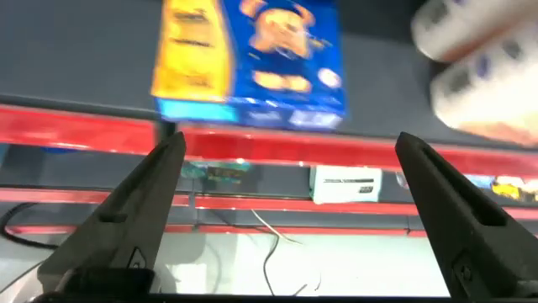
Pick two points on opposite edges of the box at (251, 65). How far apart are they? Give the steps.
Physical size: about 14.8 cm
Opposite edges: (155, 65), (341, 65)
Apparent size = 341 - 155 = 186 px
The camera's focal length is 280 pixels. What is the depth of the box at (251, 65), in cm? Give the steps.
Depth = focal length * physical size / apparent size = 280 * 14.8 / 186 = 22.3 cm
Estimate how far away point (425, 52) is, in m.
0.33
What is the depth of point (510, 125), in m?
0.28
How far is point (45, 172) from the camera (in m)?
0.57
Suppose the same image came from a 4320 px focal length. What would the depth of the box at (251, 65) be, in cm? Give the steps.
Depth = focal length * physical size / apparent size = 4320 * 14.8 / 186 = 343.7 cm
